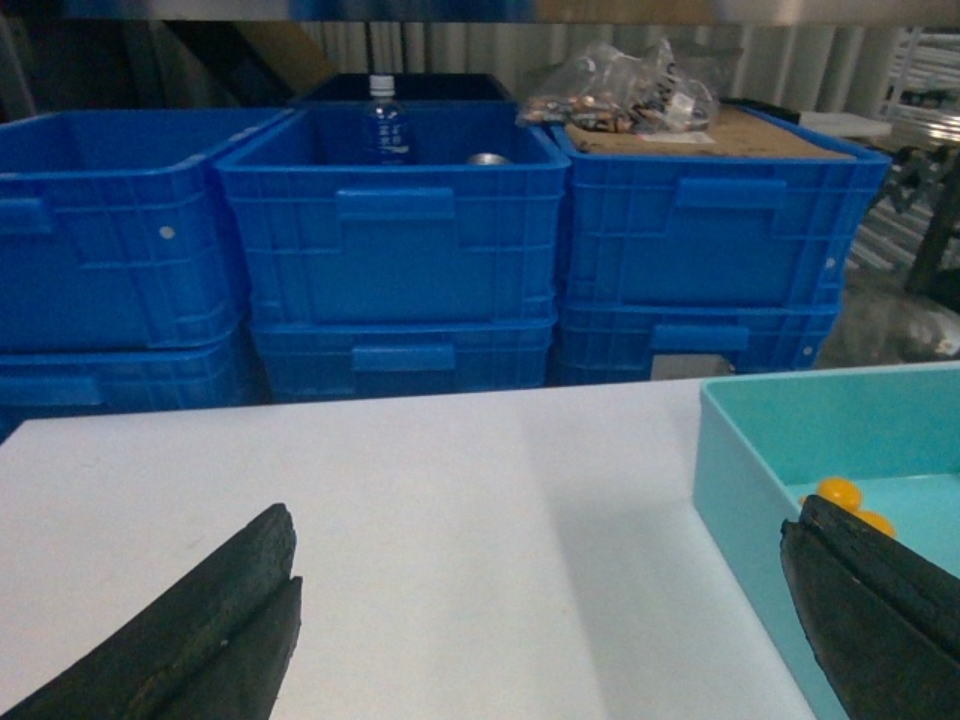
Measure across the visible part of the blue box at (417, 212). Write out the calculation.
True size ≈ 29.1 cm
Edge pixels: (237, 216), (556, 210)
Size in the image = √((556 - 237)² + (216 - 210)²) = 319 px
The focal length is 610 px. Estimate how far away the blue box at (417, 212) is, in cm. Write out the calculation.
Distance = focal length × true size / size in the image = 610 × 29.1 / 319 = 55.6 cm
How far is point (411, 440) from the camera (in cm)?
53.4
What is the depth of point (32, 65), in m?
0.80
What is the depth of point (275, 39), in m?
1.31
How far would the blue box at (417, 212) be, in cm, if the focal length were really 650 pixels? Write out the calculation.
Distance = focal length × true size / size in the image = 650 × 29.1 / 319 = 59.3 cm
